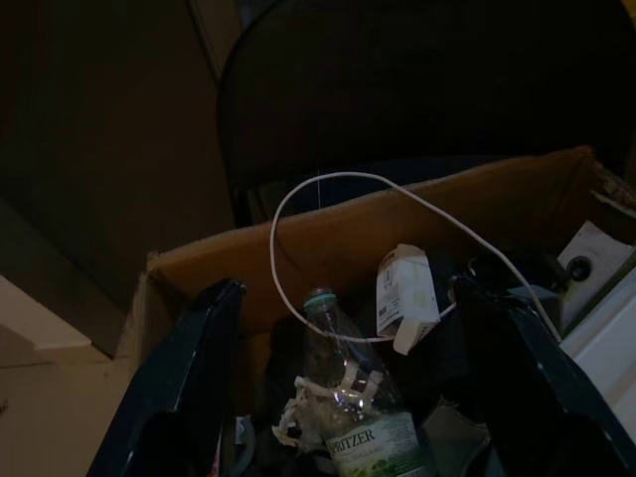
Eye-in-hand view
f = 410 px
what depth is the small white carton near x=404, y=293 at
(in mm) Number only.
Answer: 355
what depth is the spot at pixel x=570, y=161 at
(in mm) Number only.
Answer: 411
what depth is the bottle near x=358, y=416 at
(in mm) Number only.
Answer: 322
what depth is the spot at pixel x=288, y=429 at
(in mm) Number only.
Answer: 341
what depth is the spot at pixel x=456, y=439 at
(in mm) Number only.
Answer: 331
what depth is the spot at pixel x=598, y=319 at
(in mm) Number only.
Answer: 290
